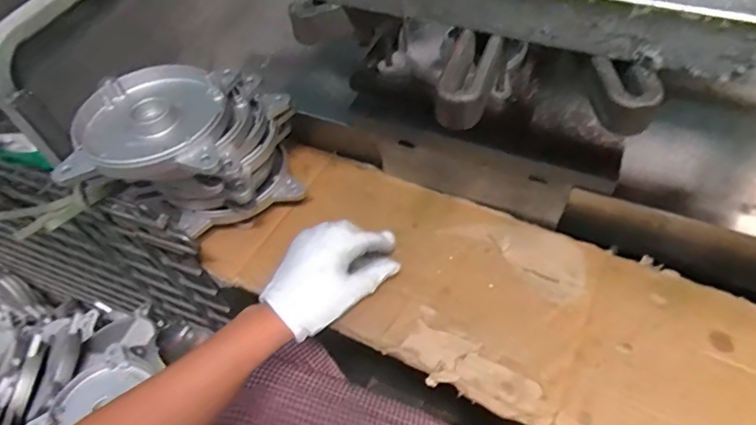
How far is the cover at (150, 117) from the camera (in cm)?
47.3
